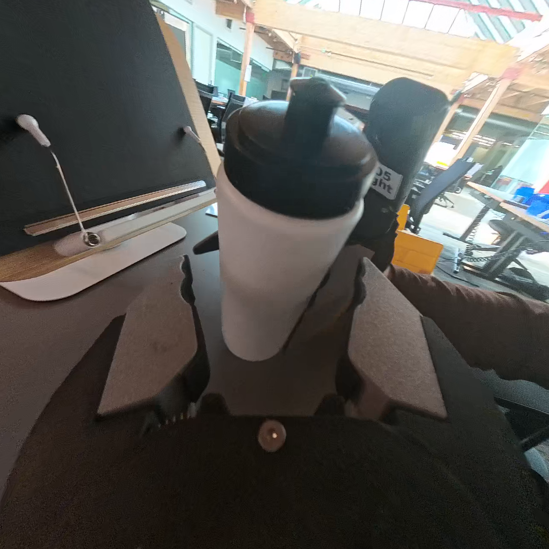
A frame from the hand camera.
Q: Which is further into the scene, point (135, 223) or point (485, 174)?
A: point (485, 174)
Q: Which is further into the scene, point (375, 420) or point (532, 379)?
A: point (532, 379)
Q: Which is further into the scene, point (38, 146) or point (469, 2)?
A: point (469, 2)
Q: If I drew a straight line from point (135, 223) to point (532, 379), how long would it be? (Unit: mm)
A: 513 mm
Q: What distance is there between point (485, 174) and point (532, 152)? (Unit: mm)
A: 703 mm
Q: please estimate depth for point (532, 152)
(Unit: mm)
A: 4450 mm
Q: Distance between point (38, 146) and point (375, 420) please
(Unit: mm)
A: 270 mm
